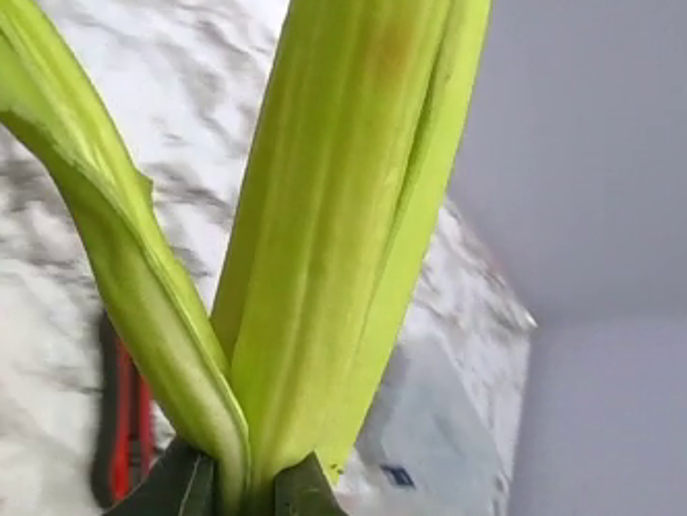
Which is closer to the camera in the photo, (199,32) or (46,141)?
(46,141)

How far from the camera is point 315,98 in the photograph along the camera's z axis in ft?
0.382

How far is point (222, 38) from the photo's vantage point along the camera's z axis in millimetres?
616

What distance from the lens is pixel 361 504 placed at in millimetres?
665

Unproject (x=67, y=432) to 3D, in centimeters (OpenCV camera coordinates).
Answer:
(-16.0, 10.0, 45.0)

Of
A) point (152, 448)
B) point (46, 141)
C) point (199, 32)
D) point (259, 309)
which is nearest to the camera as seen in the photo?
point (46, 141)

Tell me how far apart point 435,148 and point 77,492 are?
1.277 feet

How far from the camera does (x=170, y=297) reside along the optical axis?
11.0cm

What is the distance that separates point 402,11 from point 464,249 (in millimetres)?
853

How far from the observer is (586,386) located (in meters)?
1.066

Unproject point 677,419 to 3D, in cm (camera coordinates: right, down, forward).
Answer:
(40.0, 19.5, 98.7)

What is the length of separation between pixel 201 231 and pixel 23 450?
206 millimetres

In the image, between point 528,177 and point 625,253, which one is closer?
point 528,177

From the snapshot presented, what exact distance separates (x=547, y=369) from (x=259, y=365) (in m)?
1.037

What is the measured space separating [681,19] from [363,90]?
654 mm

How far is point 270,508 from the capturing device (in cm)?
12.1

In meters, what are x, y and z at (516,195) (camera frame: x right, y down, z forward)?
(0.188, -0.066, 0.922)

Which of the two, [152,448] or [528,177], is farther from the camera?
[528,177]

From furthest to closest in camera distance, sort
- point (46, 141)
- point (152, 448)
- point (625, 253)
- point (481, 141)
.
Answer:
point (625, 253) → point (481, 141) → point (152, 448) → point (46, 141)

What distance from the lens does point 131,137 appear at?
523 mm

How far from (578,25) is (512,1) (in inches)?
2.35

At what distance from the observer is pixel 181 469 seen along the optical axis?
0.375ft

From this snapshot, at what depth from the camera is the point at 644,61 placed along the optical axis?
73.3 centimetres
